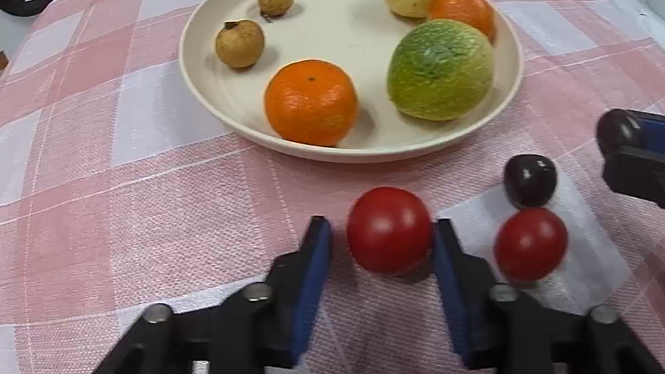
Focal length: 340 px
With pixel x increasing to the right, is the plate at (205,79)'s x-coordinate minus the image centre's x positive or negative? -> negative
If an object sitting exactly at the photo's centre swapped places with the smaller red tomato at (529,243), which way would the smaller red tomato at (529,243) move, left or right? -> left
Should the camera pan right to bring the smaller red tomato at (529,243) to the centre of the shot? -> yes
